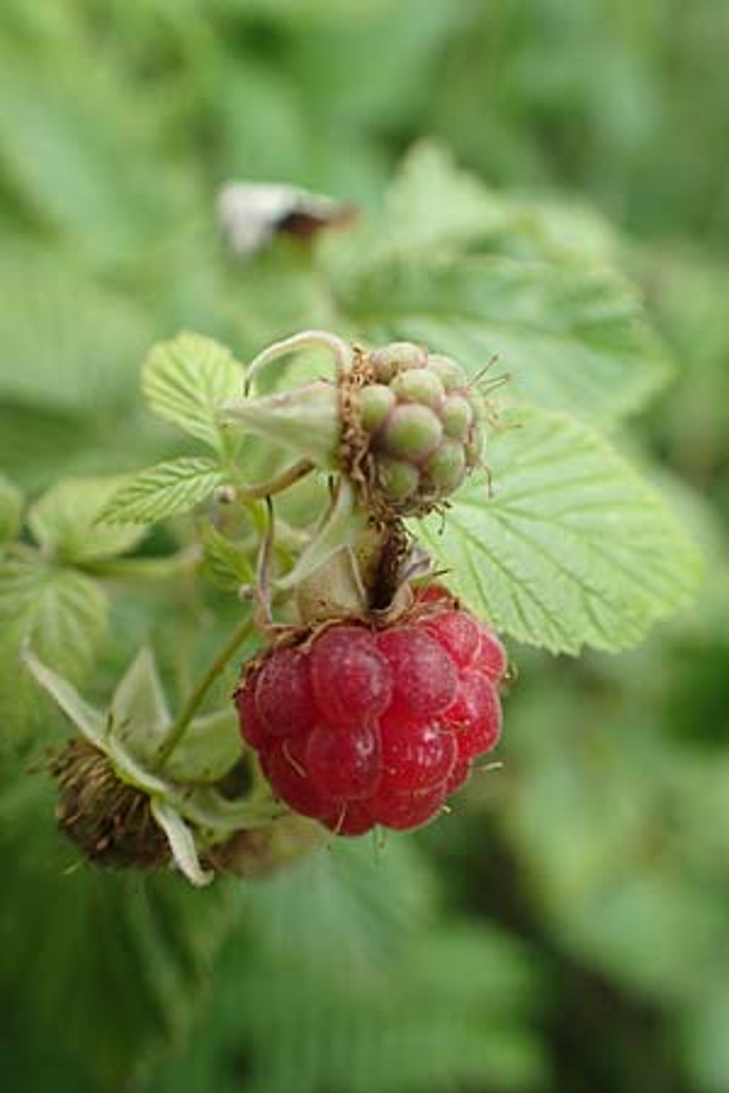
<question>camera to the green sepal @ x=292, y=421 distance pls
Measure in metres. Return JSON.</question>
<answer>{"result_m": 0.14}</answer>
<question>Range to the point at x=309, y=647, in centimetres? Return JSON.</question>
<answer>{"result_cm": 15}</answer>
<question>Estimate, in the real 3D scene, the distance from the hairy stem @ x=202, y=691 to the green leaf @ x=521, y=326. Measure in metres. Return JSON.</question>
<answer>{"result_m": 0.06}</answer>
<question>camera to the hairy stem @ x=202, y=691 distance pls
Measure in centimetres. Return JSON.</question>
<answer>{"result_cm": 16}</answer>
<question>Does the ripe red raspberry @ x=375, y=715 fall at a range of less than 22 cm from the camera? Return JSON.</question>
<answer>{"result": true}</answer>
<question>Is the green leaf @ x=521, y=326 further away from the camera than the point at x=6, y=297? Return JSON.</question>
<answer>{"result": false}</answer>
